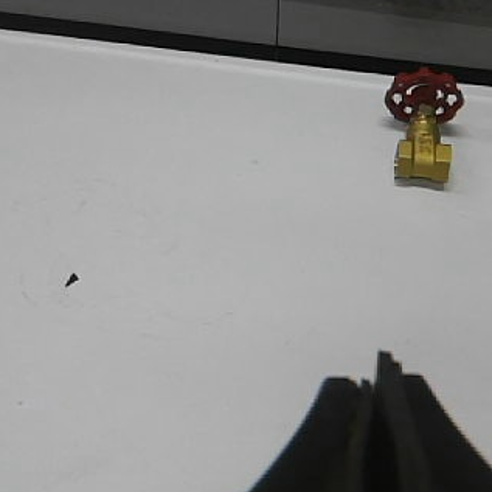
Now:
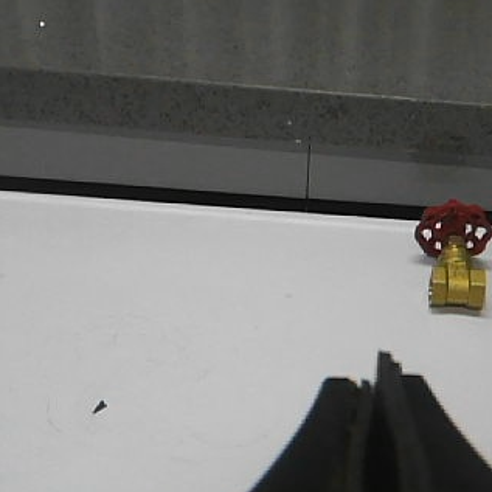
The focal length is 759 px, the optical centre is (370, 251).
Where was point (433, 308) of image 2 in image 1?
[398, 180]
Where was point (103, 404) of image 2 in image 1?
[74, 277]
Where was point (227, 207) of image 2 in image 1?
[193, 53]
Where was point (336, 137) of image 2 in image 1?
out of view
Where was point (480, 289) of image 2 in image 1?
[445, 165]
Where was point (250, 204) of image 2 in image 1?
[217, 49]
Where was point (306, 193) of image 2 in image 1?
[275, 40]
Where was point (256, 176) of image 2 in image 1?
[223, 21]
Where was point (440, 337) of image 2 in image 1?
[403, 213]
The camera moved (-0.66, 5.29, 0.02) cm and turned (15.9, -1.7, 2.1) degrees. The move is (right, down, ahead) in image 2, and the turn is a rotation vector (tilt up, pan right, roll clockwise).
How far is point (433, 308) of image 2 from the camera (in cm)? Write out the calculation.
Match in image 1: (398, 180)
Lens distortion: small
Corrected for the turn = (398, 180) rotated by (-15.9, 1.7, -2.1) degrees = (422, 391)
Parallax in y = 391 - 308 = 83 px
Pixels from centre = 391 - 251 = 140 px
Depth = (focal length * move down - pixels from centre * move ahead) / parallax = (759 * 5.29 - 140 * 0.02) / 83 = (4015.11 - 2.8) / 83 = 4012.31 / 83 = 48.3 cm
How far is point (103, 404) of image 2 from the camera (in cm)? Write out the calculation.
Match in image 1: (74, 277)
Lens distortion: small
Corrected for the turn = (74, 277) rotated by (-15.9, 1.7, -2.1) degrees = (90, 505)
Parallax in y = 505 - 404 = 101 px
Pixels from centre = 505 - 251 = 254 px
Depth = (focal length * move down - pixels from centre * move ahead) / parallax = (759 * 5.29 - 254 * 0.02) / 101 = (4015.11 - 5.08) / 101 = 4010.03 / 101 = 39.7 cm
